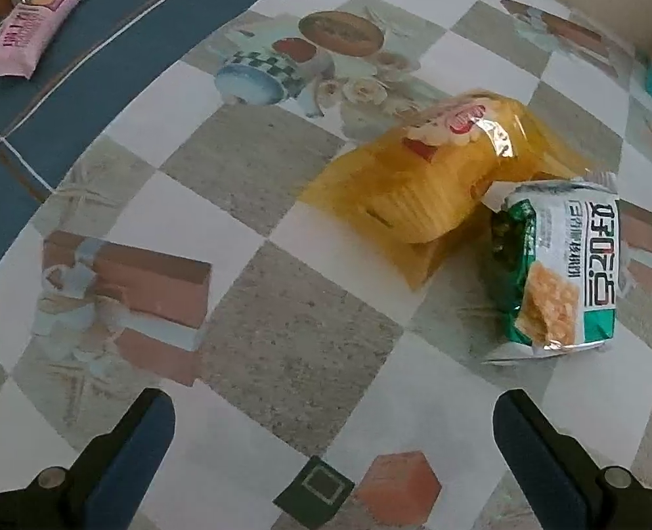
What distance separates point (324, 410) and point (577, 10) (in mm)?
366

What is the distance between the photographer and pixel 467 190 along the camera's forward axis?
13.5 centimetres

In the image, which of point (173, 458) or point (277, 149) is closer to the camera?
point (173, 458)

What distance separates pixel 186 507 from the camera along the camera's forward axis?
0.413 ft

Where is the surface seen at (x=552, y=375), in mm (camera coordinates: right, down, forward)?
(96, 46, 146)

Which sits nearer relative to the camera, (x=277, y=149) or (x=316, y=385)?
(x=316, y=385)

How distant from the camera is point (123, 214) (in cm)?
16.8

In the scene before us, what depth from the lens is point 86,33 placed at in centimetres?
22.1

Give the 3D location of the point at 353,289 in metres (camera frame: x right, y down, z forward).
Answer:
(0.011, 0.010, 0.158)

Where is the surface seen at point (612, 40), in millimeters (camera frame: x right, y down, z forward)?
(240, -194, 238)

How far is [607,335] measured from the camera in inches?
5.16

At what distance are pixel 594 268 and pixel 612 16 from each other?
0.934 feet

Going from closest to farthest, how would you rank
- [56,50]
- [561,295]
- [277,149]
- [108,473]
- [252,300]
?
[108,473] → [561,295] → [252,300] → [277,149] → [56,50]

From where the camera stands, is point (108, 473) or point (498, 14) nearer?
point (108, 473)

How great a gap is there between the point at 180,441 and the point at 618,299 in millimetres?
206

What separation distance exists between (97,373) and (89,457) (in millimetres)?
85

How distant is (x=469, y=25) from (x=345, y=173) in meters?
0.17

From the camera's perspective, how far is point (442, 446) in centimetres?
13.7

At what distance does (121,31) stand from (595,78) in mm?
331

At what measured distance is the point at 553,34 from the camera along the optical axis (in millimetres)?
230

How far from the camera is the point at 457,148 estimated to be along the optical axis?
5.11 inches

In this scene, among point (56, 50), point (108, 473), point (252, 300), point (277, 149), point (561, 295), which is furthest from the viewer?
point (56, 50)

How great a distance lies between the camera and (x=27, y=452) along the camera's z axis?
12.7 centimetres
